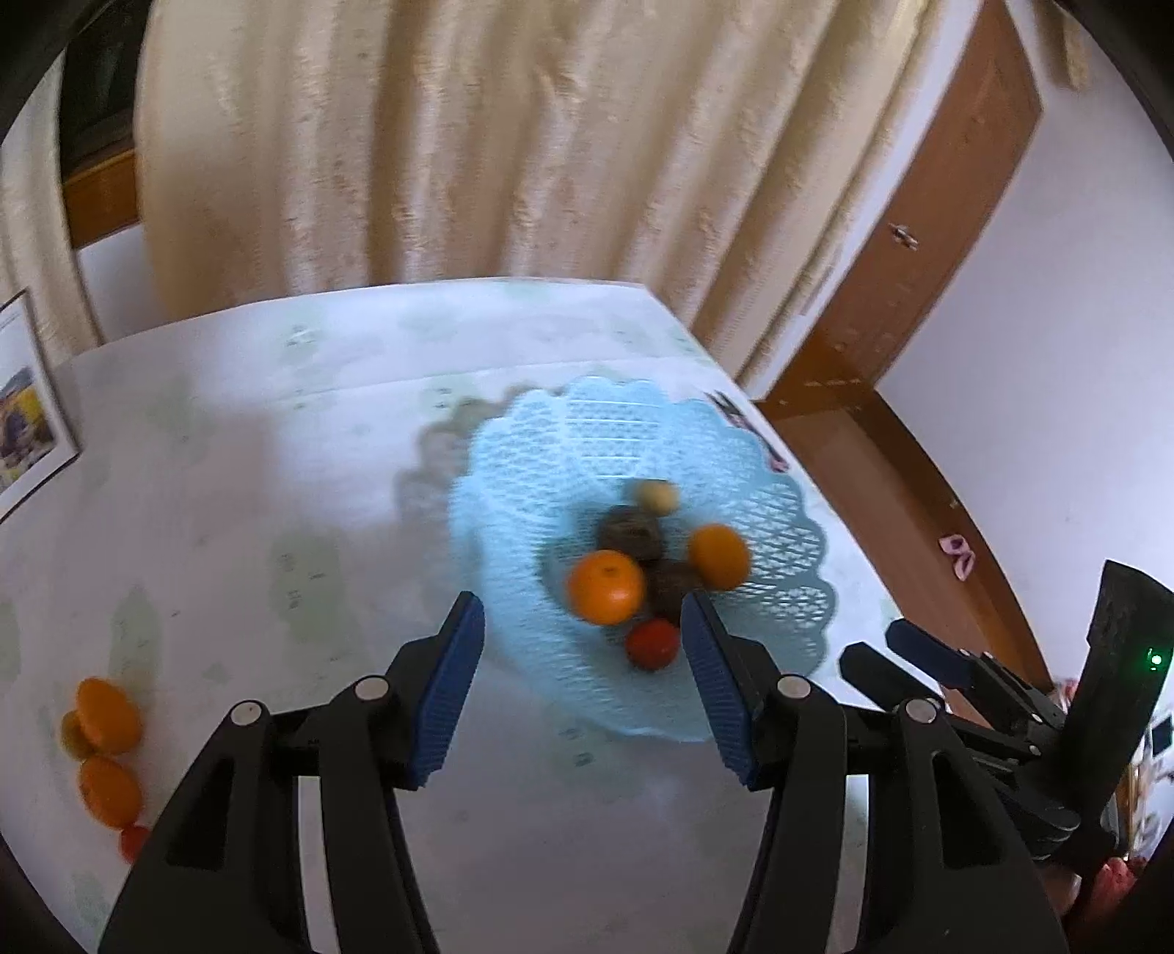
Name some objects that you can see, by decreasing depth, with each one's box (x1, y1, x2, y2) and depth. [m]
pink hair tie: [938, 534, 976, 581]; 1.642 m
small yellowish fruit: [635, 479, 680, 517]; 0.278 m
light blue plastic basket: [450, 377, 836, 740]; 0.264 m
orange fruit: [688, 524, 751, 590]; 0.249 m
dark brown round fruit: [597, 505, 664, 564]; 0.247 m
dark brown round fruit: [647, 560, 704, 626]; 0.230 m
orange fruit: [566, 550, 645, 625]; 0.214 m
red tomato: [625, 619, 680, 671]; 0.214 m

